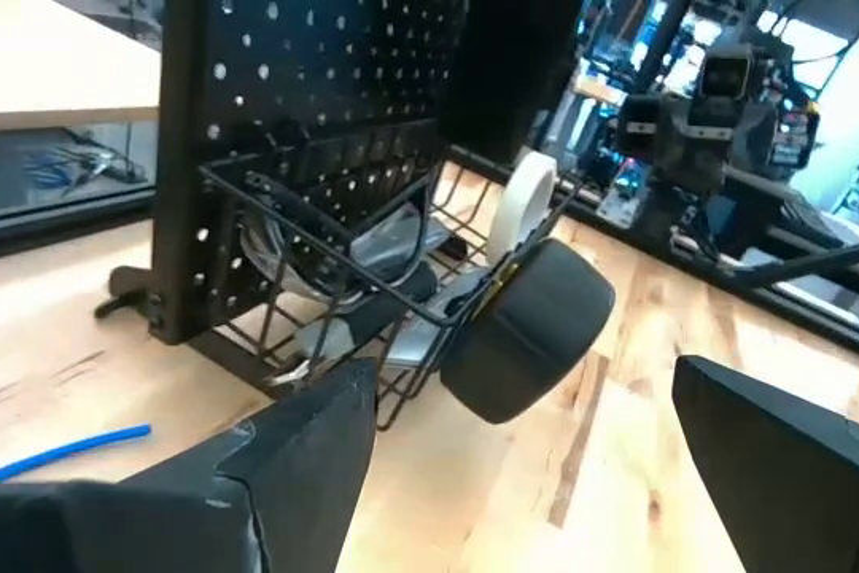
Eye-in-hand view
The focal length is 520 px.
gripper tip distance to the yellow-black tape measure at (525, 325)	11.8 cm
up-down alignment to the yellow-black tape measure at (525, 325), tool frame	3.6 cm down
